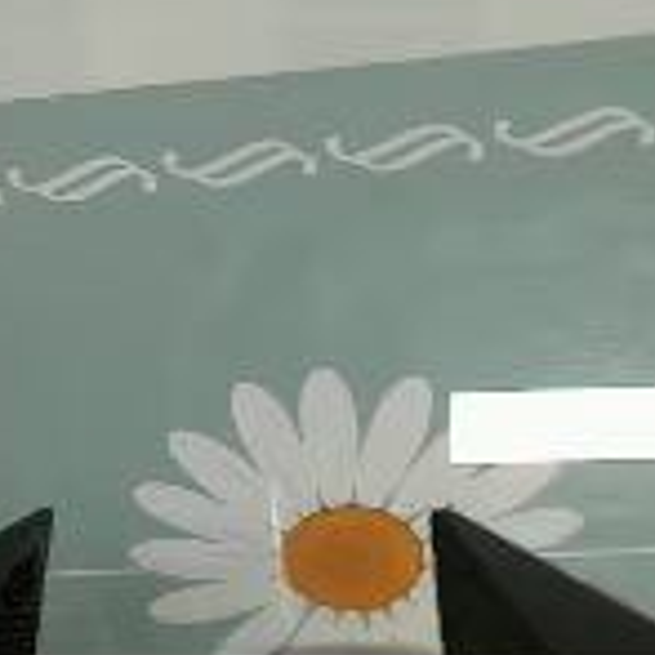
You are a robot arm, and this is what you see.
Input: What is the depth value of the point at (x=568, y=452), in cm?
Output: 26 centimeters
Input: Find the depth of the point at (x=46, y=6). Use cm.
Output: 21 centimeters
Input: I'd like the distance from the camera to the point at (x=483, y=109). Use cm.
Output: 22 centimeters
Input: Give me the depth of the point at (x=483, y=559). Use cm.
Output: 17 centimeters
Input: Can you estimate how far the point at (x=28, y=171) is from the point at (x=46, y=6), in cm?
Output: 4 centimeters
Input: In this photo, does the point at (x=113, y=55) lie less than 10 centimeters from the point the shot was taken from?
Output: no
